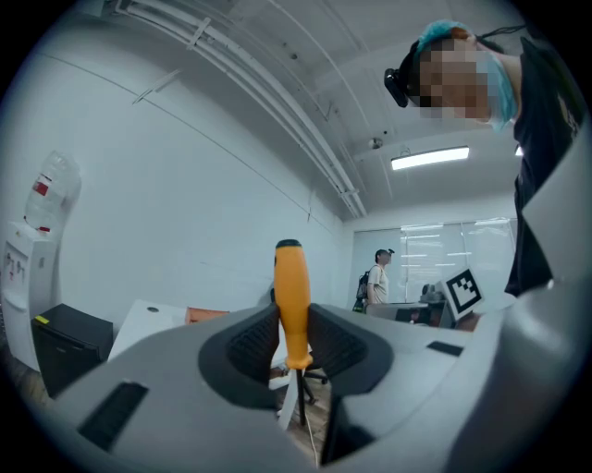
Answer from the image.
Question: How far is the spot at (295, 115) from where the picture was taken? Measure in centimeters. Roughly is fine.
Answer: The spot at (295, 115) sits about 130 cm away.

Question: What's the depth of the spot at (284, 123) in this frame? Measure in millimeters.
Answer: Depth: 1360 mm.

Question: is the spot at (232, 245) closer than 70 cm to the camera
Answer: no

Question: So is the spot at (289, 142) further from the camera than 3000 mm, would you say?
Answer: no

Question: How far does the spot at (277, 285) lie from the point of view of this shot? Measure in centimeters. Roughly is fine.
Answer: About 11 cm from the camera.

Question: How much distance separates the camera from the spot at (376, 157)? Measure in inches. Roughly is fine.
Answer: Looks like 95 in.

